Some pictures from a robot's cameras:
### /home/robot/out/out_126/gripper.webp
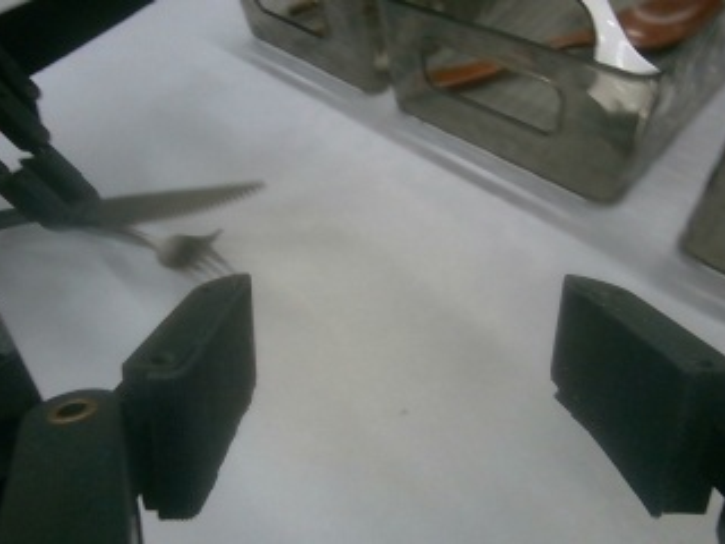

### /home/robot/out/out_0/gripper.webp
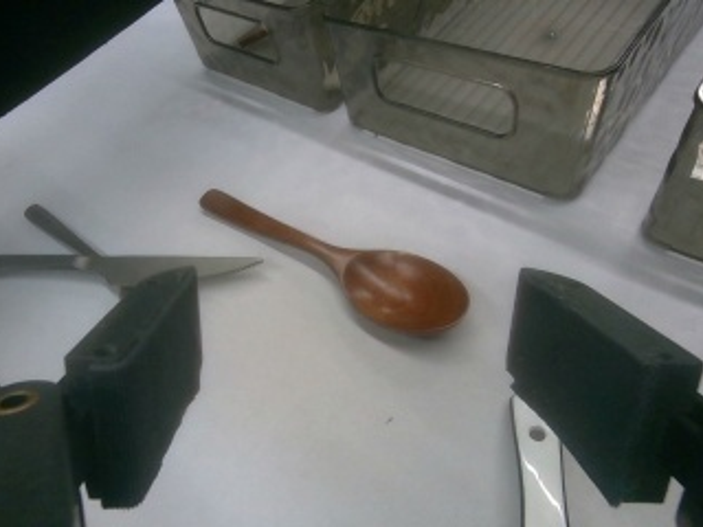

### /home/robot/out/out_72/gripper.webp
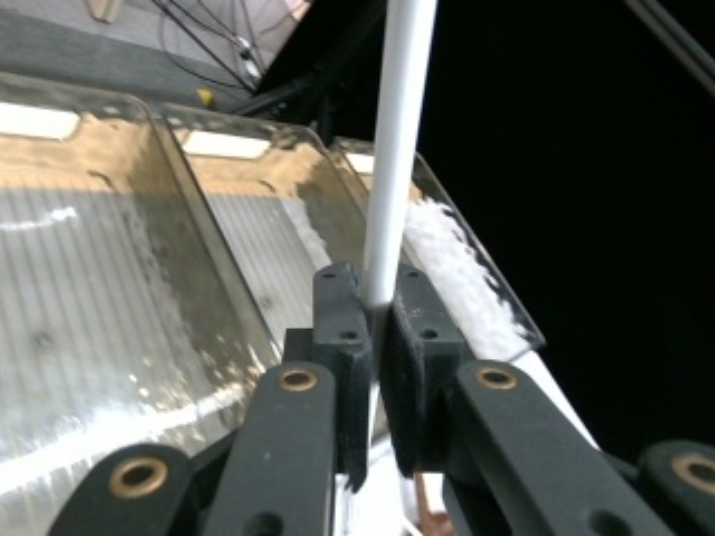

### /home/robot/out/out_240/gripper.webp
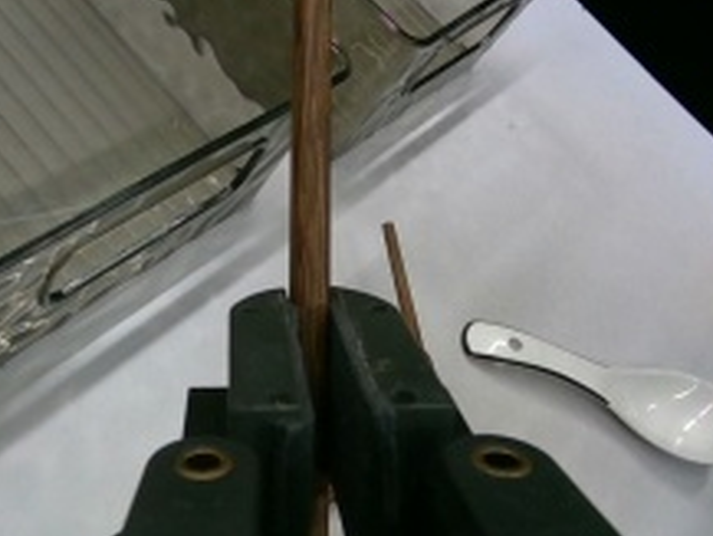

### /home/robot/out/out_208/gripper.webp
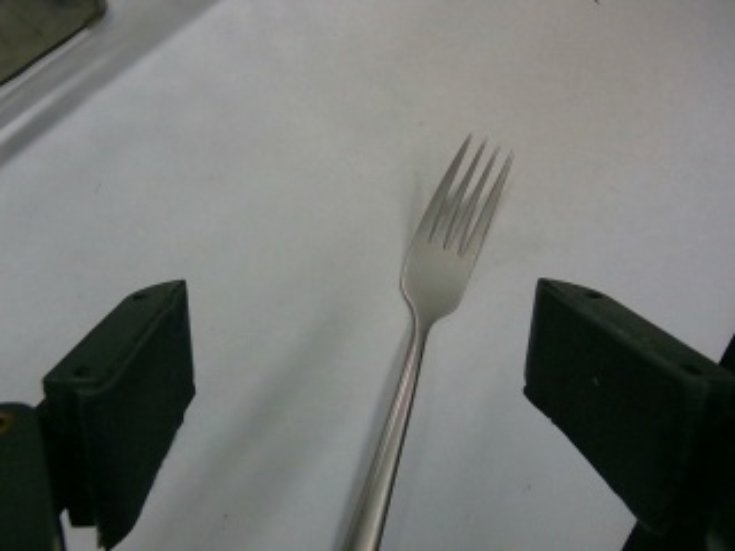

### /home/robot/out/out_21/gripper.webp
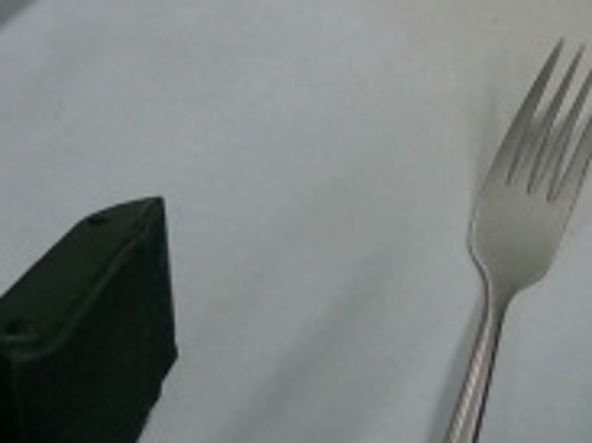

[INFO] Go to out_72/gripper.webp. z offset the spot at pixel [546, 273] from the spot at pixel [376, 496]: 0.868m
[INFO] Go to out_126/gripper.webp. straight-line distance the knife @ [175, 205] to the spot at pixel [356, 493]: 0.182m
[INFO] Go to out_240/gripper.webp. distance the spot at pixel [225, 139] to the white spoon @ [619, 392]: 0.218m
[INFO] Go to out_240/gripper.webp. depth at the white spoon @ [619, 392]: 0.326m
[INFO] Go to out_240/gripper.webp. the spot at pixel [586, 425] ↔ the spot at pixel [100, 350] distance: 0.210m
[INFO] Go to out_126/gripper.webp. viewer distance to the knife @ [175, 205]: 0.277m
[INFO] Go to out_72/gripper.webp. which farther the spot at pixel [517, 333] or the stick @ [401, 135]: the spot at pixel [517, 333]
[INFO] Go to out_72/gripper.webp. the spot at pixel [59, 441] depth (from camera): 0.240m
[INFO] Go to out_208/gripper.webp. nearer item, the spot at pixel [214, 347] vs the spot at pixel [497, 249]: the spot at pixel [214, 347]
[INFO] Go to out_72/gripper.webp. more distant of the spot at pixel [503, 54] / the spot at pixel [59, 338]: the spot at pixel [503, 54]
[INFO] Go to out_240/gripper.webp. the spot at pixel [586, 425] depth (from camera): 0.322m
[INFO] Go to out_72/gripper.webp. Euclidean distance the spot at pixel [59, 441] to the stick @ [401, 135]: 0.254m
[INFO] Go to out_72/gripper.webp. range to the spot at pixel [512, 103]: 1.237m
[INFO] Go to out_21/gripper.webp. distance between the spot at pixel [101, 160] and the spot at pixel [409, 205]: 0.079m
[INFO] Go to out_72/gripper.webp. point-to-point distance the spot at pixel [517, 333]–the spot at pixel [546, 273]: 0.759m
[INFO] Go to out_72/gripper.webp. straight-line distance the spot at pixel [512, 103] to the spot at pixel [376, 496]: 1.115m
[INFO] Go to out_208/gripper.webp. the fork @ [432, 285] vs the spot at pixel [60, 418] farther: the fork @ [432, 285]
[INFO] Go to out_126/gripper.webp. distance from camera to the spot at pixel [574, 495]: 0.181m
